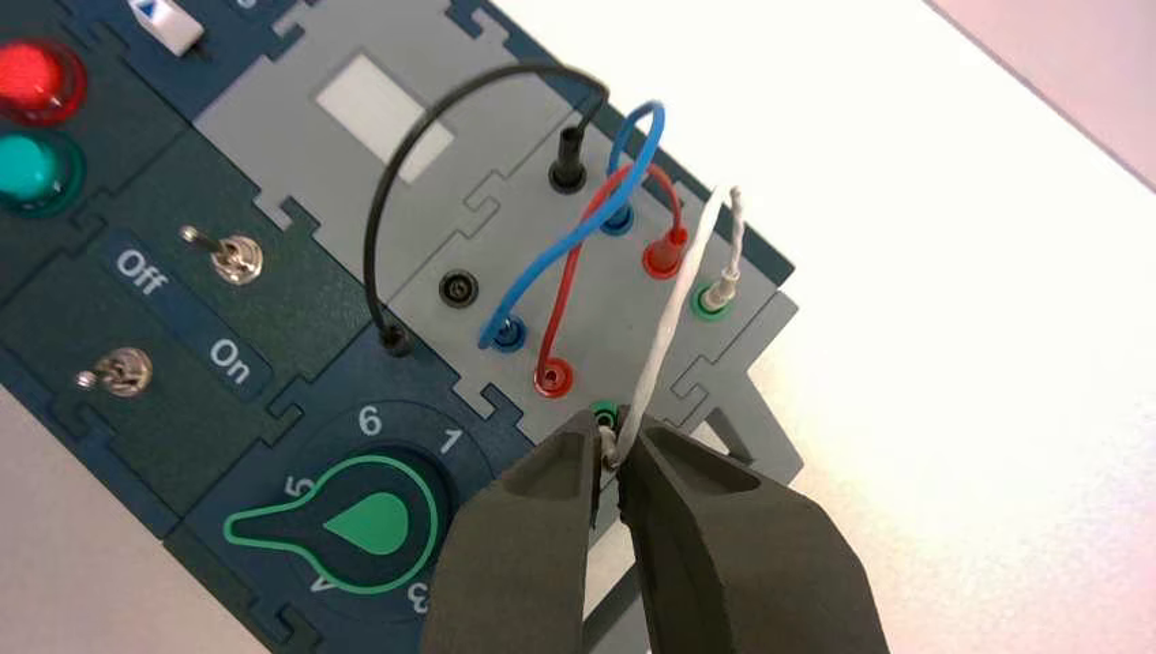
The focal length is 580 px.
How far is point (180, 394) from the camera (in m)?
0.20
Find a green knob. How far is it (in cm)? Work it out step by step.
Location: (357, 525)
Opposite edges: (318, 479), (373, 593)
Size in pixels = sqrt((373 - 318)^2 + (593 - 479)^2) = 127 px
Actual size ≈ 3.8 cm
Distance from the camera = focal length * actual size / size in pixels = 580 * 3.8 / 127 = 17.4 cm
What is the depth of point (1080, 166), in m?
0.31
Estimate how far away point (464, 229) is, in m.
0.21
